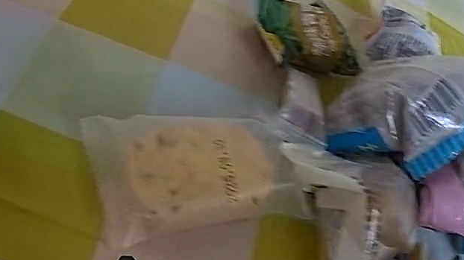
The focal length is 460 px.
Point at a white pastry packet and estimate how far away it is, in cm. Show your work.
Position in the image: (167, 173)
Endpoints: (97, 184), (279, 150)
Apparent size = sqrt((279 - 97)**2 + (184 - 150)**2) = 185 px
Real size ~ 6.9 cm
Distance = focal length * real size / apparent size = 460 * 6.9 / 185 = 17.2 cm
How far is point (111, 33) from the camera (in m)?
0.202
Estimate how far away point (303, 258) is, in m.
0.185
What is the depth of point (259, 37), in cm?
24.3
